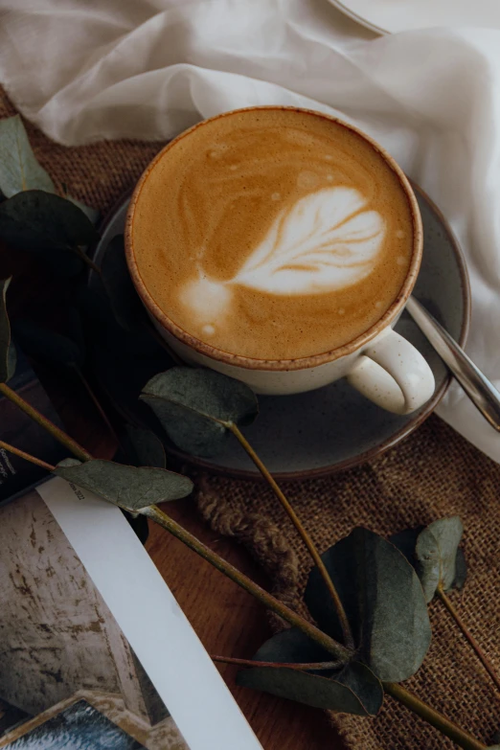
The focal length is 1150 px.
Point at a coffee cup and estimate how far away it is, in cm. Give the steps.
Location: (281, 256)
Edges: (163, 149), (433, 391)
Size in pixels = √((433 − 163)² + (391 − 149)²) = 363 px
Physical size ≈ 13.3 cm
Depth = focal length × physical size / size in pixels = 1150 × 13.3 / 363 = 42.1 cm
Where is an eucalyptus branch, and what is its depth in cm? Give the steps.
Location: (302, 534)
Edges: (233, 422), (353, 645)
Size in pixels = √((353 − 233)² + (645 − 422)²) = 253 px
Physical size ≈ 8.6 cm
Depth = focal length × physical size / size in pixels = 1150 × 8.6 / 253 = 39.1 cm
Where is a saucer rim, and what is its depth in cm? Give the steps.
Location: (370, 452)
Edges: (166, 443), (467, 334)
Size in pixels = √((467 − 166)² + (443 − 334)²) = 320 px
Physical size ≈ 11.9 cm
Depth = focal length × physical size / size in pixels = 1150 × 11.9 / 320 = 42.8 cm
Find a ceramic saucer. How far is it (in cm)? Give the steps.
Location: (331, 406)
Edges: (165, 438), (466, 326)
Size in pixels = √((466 − 165)² + (438 − 326)²) = 321 px
Physical size ≈ 12.4 cm
Depth = focal length × physical size / size in pixels = 1150 × 12.4 / 321 = 44.4 cm
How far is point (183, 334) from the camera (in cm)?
40.3
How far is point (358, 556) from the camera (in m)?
0.392
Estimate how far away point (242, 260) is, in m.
0.421
